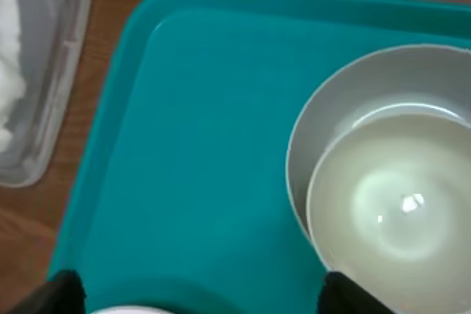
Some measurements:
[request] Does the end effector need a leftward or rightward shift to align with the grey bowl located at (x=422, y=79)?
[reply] right
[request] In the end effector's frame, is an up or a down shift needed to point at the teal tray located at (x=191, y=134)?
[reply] down
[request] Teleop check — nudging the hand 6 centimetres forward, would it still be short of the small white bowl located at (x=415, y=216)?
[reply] Yep.
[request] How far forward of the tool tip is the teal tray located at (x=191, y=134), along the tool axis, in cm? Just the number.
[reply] 20.0
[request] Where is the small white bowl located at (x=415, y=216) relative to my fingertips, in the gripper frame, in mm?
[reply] right by 115, then down by 68, then forward by 125
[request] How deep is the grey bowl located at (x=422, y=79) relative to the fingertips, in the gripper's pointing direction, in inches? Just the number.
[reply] 5.6
